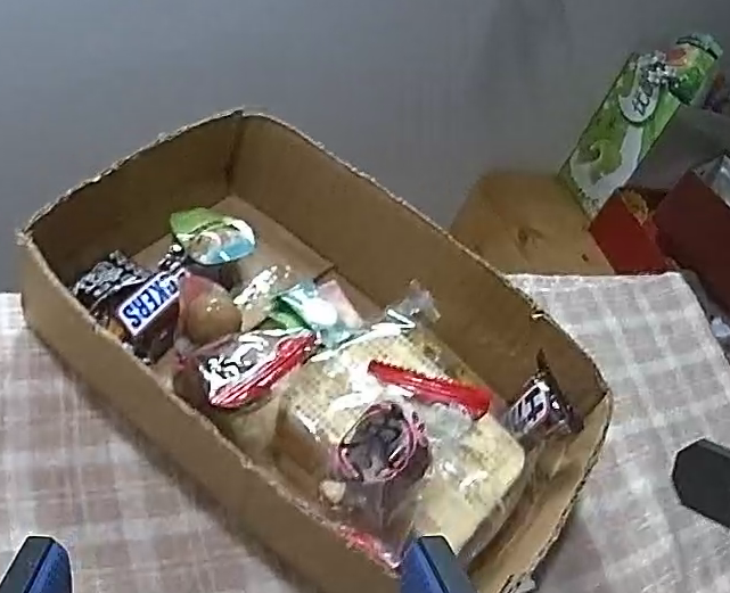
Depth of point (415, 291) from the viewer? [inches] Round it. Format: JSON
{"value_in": 15}
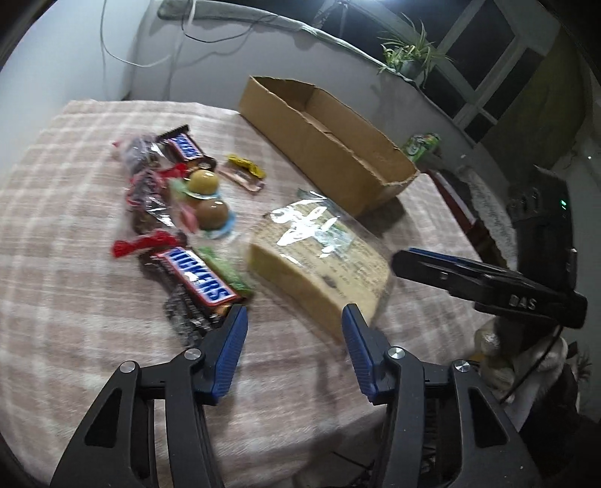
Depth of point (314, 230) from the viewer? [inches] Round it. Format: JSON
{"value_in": 7}
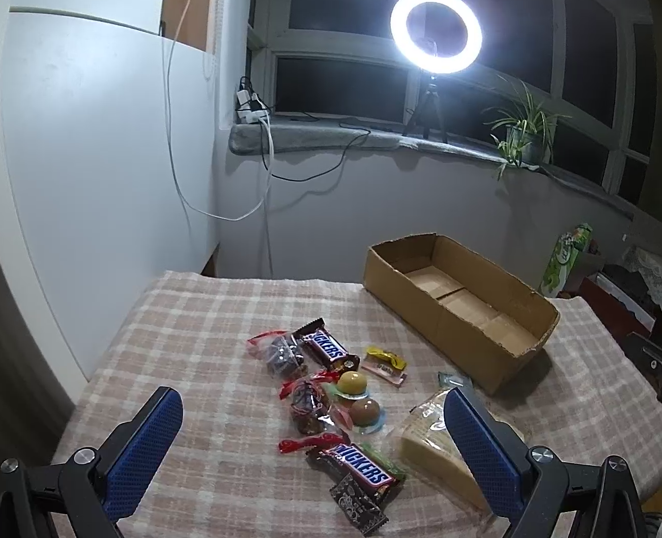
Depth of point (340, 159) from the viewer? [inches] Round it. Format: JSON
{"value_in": 30}
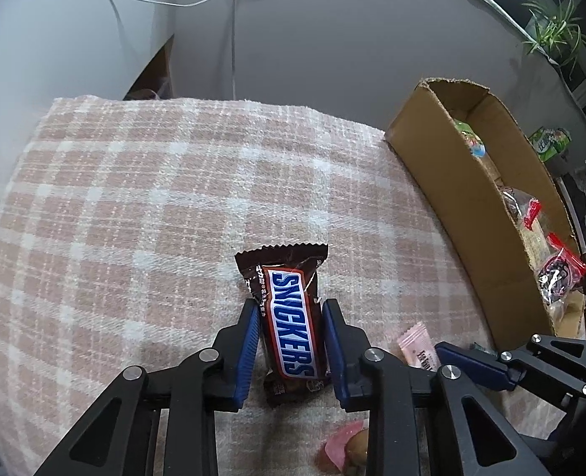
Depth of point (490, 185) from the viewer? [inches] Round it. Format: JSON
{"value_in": 5}
